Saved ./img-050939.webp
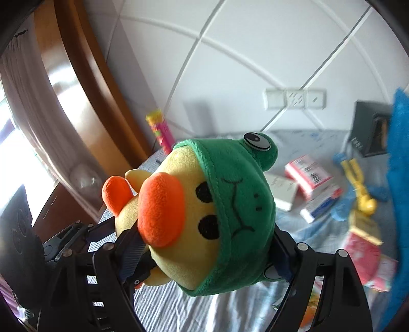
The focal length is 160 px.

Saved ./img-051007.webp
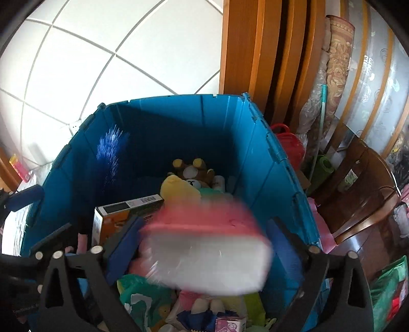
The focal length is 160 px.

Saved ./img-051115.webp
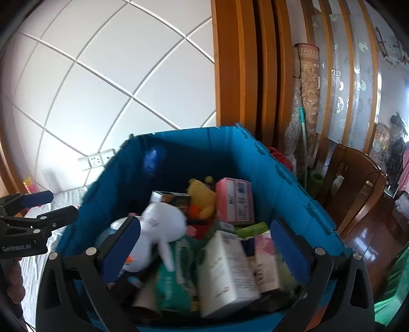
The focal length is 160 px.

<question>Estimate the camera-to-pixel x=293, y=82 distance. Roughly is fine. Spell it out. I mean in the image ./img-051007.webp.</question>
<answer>twenty-two inches</answer>
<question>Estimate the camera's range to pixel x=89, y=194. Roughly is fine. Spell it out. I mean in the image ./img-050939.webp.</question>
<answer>forty-two inches</answer>
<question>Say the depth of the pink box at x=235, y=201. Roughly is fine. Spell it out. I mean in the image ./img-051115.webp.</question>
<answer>fifteen inches</answer>
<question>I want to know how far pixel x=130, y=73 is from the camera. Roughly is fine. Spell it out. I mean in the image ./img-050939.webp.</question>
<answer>twenty-two inches</answer>
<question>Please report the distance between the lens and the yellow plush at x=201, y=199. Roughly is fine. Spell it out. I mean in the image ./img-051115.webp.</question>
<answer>sixteen inches</answer>
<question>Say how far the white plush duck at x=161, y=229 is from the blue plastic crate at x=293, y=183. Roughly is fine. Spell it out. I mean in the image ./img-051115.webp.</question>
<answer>nine inches</answer>
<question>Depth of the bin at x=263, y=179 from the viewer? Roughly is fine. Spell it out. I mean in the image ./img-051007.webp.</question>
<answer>ten inches</answer>
